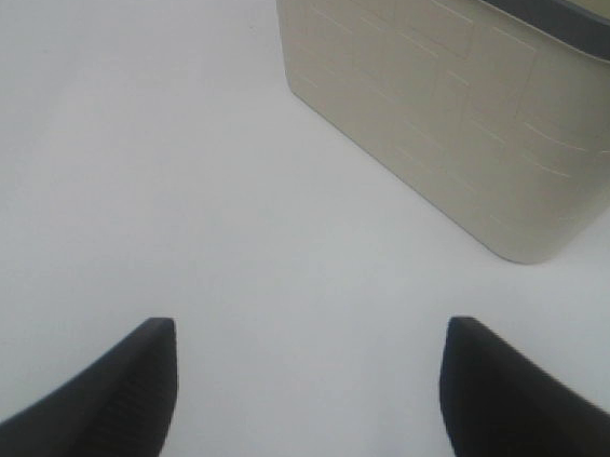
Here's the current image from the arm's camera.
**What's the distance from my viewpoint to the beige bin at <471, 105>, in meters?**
It's 0.347 m away.

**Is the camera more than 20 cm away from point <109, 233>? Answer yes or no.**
yes

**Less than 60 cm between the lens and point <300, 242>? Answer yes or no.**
yes

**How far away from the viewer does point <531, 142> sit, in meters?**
Depth: 0.323 m.

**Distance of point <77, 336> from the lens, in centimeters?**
It's roughly 39.0 cm from the lens.

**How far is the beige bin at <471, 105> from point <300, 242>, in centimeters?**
They're about 16.9 cm apart.

